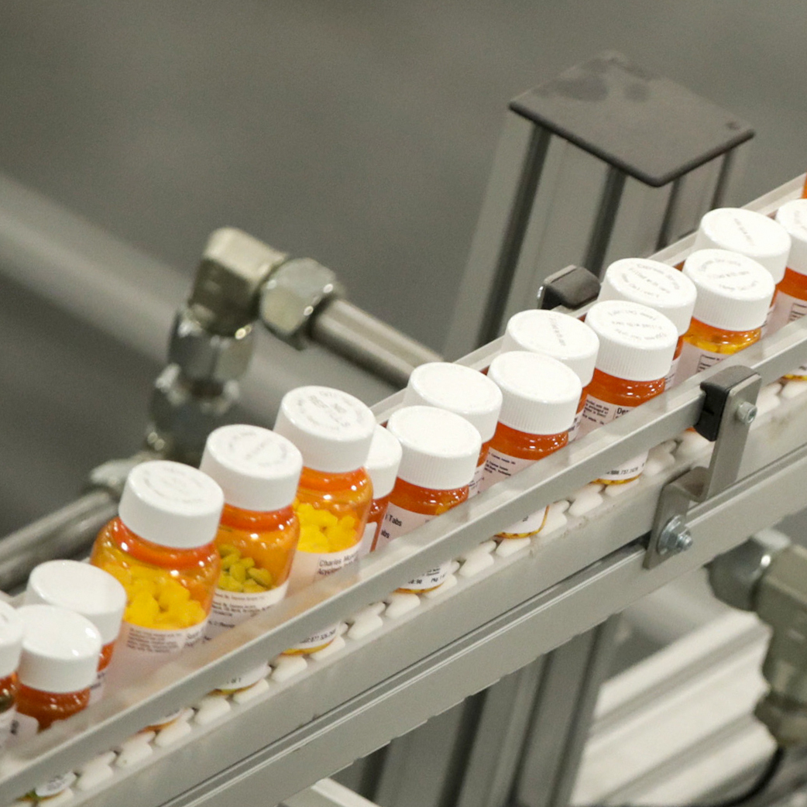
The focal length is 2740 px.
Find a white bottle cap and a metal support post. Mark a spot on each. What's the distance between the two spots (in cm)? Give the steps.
White bottle cap: pixel (170, 504), depth ≈ 88.0 cm
Metal support post: pixel (587, 183), depth ≈ 112.7 cm
Gap in the image plane ≈ 18.6 cm
Depth gap = 112.7 − 88.0 = 24.7 cm
Distance = √(gap in the image plane² + depth gap²) = √(18.6² + 24.7²) = 30.9 cm
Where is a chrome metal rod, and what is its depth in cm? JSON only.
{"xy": [42, 541], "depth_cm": 111.8}
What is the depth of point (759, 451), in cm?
104.4
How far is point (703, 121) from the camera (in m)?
1.140
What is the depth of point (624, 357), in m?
0.984
